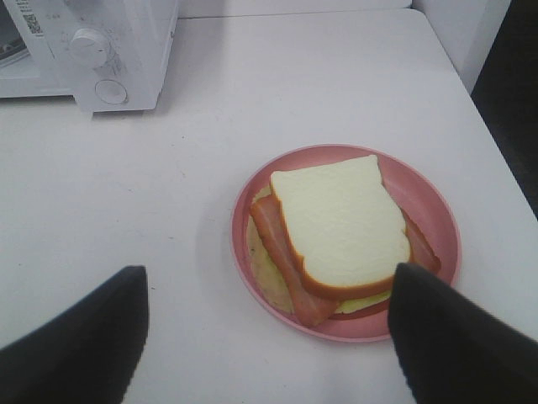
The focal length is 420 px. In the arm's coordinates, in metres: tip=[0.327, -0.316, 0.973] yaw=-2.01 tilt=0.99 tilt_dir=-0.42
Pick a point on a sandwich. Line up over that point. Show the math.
Sandwich: at (341, 231)
Spot straight below the gripper: below the image
Offset right in the image ~ 0.063 m
Offset up in the image ~ 0.131 m
Image right, in the arm's axes = (cos(yaw), sin(yaw)) = (cos(-2.01), sin(-2.01)) = (-0.425, -0.905)
Image up, in the arm's axes = (-sin(yaw), cos(yaw)) = (0.905, -0.425)
Move = offset right * image right + offset up * image up = 0.063 * (-0.425, -0.905) + 0.131 * (0.905, -0.425) = (0.092, -0.113) m
New position = tip + move = (0.327, -0.316) + (0.092, -0.113) = (0.419, -0.429) m
Length of the move = sqrt(0.092**2 + (-0.113)**2) = 0.146 m
Already lined up (within 0.02 m)? 0.146 >= 0.02, so no
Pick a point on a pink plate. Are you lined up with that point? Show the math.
Pink plate: at (433, 207)
Spot straight below the gripper: below the image
Offset right in the image ~ 0.159 m
Offset up in the image ~ 0.173 m
Image right, in the arm's axes = (cos(yaw), sin(yaw)) = (cos(-2.01), sin(-2.01)) = (-0.425, -0.905)
Image up, in the arm's axes = (-sin(yaw), cos(yaw)) = (0.905, -0.425)
Move = offset right * image right + offset up * image up = 0.159 * (-0.425, -0.905) + 0.173 * (0.905, -0.425) = (0.089, -0.217) m
New position = tip + move = (0.327, -0.316) + (0.089, -0.217) = (0.416, -0.533) m
Length of the move = sqrt(0.089**2 + (-0.217)**2) = 0.235 m
Lined up (within 0.02 m)? 0.235 >= 0.02, so no
